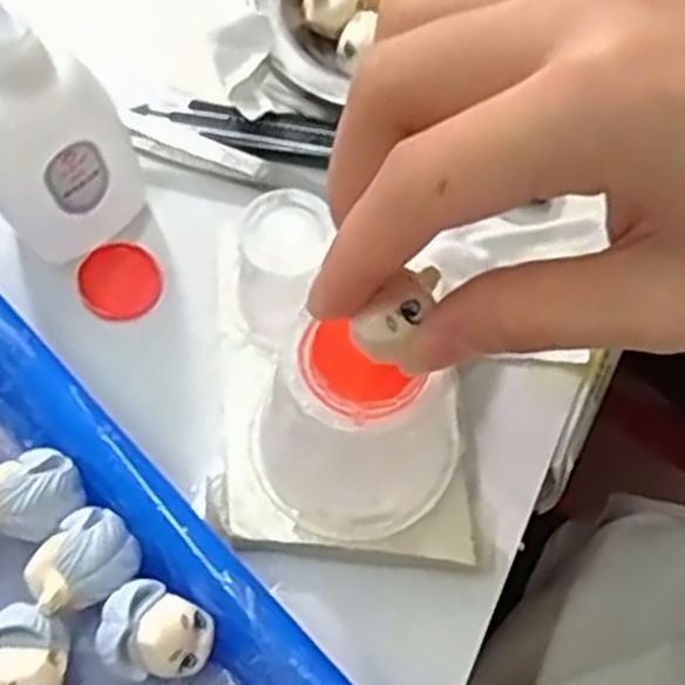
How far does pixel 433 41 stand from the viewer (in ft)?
0.566

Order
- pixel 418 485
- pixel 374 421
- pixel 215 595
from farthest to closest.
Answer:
pixel 418 485
pixel 215 595
pixel 374 421

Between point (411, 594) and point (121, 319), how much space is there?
0.404ft

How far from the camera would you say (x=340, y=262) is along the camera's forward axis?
0.609ft

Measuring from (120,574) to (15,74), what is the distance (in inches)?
5.13

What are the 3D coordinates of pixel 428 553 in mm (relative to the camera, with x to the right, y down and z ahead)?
(24, 59, 260)

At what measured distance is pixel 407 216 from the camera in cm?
17.2

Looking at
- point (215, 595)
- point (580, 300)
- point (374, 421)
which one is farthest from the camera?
point (215, 595)

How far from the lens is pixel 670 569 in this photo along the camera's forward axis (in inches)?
15.57

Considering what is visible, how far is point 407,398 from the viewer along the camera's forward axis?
8.40 inches

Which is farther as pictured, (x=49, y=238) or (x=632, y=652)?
(x=632, y=652)

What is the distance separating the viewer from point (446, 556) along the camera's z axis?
0.259m

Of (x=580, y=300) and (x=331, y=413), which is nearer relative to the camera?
(x=580, y=300)

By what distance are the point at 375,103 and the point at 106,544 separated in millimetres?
131

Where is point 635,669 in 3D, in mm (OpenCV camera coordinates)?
(115, 129, 360)

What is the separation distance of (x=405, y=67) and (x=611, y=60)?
4.0cm

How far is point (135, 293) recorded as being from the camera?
0.985ft

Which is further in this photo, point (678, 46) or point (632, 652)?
point (632, 652)

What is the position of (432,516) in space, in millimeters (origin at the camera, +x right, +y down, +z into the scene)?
(26, 50, 267)

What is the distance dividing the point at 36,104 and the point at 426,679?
0.187m

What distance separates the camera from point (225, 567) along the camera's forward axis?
9.35 inches

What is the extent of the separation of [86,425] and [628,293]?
14.7 cm

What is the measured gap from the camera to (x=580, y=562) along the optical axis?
0.414 metres
